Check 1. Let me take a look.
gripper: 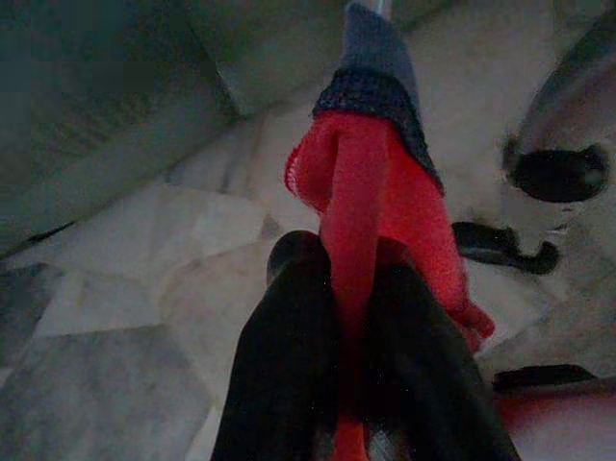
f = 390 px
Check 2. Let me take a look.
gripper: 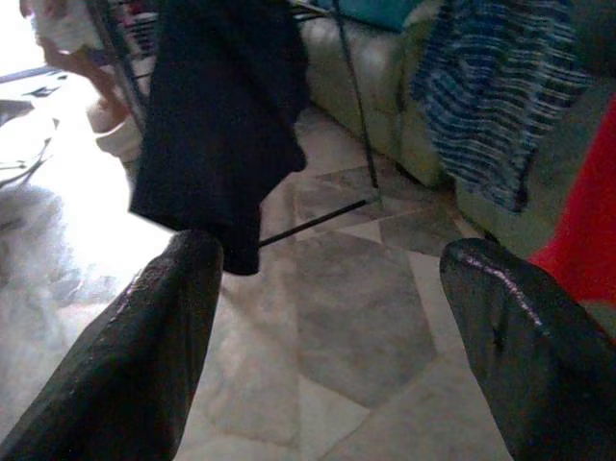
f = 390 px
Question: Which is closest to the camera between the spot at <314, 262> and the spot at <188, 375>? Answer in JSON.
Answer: {"answer": "spot at <188, 375>"}

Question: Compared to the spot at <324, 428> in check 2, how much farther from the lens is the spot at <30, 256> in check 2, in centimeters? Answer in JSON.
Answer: {"answer_cm": 44.0}

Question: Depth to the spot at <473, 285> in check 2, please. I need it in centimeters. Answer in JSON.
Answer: {"answer_cm": 8.2}

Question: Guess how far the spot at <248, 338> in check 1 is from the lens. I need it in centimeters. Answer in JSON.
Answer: {"answer_cm": 6.0}

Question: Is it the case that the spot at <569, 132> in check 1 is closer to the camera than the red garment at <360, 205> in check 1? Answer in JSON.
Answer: {"answer": false}

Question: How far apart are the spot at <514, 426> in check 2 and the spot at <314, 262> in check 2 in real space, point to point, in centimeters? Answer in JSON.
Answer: {"answer_cm": 92.7}

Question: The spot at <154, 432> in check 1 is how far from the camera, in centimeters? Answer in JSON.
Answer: {"answer_cm": 69.5}

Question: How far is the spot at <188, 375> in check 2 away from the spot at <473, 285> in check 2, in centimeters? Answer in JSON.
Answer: {"answer_cm": 6.0}

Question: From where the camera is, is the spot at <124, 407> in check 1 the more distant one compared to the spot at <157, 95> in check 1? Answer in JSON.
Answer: {"answer": true}

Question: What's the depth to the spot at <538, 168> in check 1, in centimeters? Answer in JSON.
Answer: {"answer_cm": 35.3}

